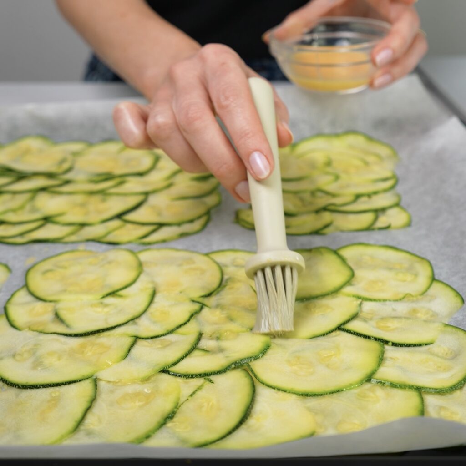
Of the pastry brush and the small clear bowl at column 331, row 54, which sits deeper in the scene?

small clear bowl

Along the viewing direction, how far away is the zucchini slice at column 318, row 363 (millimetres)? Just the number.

499

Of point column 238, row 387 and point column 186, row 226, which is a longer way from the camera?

point column 186, row 226

